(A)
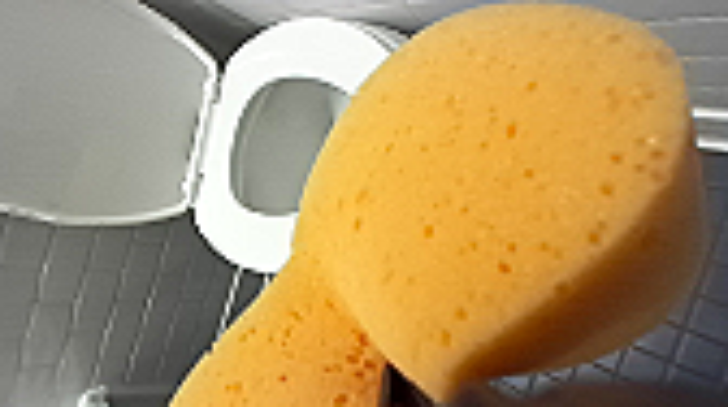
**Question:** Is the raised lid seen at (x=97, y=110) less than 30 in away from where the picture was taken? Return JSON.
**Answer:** {"value": true}

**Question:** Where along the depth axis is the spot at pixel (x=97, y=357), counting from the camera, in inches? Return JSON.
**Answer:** {"value_in": 36.7}

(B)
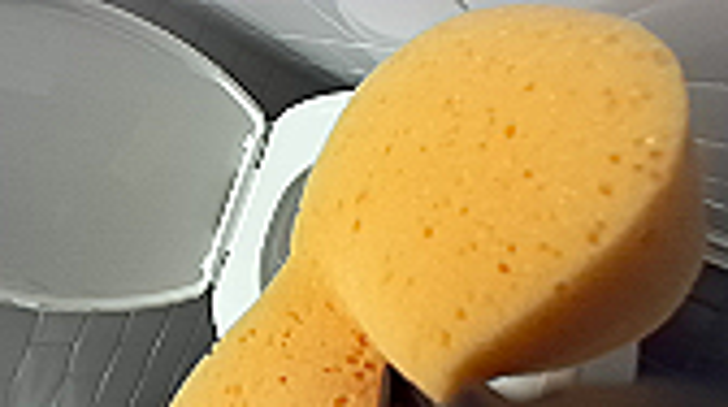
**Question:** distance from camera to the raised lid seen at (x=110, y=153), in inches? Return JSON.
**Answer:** {"value_in": 18.4}

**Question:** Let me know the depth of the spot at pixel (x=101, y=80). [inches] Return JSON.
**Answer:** {"value_in": 17.5}

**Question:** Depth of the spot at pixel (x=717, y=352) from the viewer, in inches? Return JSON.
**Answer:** {"value_in": 19.3}

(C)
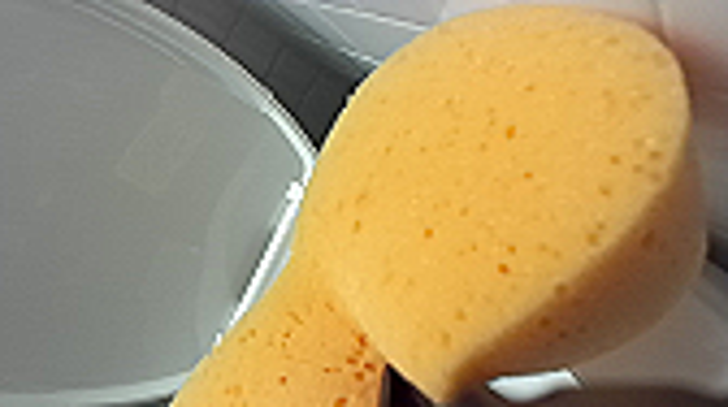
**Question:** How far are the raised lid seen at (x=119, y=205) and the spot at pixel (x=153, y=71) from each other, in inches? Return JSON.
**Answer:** {"value_in": 4.8}

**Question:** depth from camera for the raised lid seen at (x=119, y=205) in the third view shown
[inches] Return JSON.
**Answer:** {"value_in": 13.2}

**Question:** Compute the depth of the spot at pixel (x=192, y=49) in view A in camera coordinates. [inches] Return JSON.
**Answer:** {"value_in": 25.8}

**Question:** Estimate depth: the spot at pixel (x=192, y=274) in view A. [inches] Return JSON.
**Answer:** {"value_in": 42.0}

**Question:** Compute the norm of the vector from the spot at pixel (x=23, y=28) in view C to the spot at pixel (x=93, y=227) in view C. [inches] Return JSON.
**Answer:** {"value_in": 6.3}

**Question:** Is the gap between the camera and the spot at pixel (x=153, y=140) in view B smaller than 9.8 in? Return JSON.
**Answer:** {"value": false}

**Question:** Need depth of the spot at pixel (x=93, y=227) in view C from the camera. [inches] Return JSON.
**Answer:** {"value_in": 13.0}

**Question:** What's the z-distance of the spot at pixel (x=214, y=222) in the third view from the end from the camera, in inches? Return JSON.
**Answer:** {"value_in": 24.7}

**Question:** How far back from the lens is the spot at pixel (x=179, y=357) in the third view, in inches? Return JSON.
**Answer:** {"value_in": 15.9}

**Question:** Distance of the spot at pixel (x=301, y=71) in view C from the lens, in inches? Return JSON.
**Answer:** {"value_in": 25.7}

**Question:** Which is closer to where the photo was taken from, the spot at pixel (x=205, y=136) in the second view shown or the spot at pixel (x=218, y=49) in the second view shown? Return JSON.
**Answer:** {"value": "spot at pixel (x=205, y=136) in the second view shown"}

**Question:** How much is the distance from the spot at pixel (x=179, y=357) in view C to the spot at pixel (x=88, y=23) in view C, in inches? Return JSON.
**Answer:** {"value_in": 12.7}

